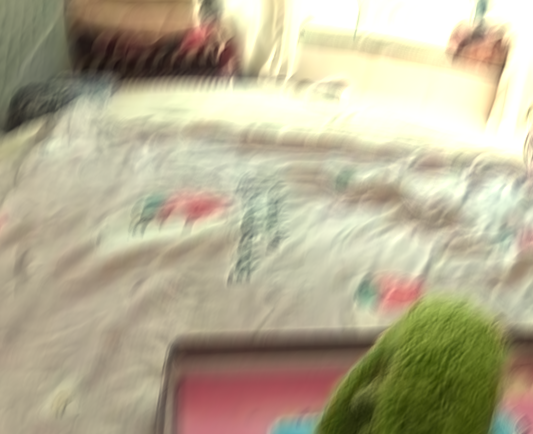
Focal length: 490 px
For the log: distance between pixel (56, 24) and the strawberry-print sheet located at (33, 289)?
Around 1394 mm, point to point.
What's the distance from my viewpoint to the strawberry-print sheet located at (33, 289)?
Somewhere near 406 mm.
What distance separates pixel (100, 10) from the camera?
Roughly 1662 mm from the viewpoint.
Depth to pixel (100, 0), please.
Roughly 1656 mm from the viewpoint.
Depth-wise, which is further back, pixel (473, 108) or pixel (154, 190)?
The more distant is pixel (473, 108).
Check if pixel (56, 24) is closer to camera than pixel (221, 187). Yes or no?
no
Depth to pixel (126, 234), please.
Depth: 520 mm.
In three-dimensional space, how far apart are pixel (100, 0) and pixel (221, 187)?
It comes to 1395 mm.
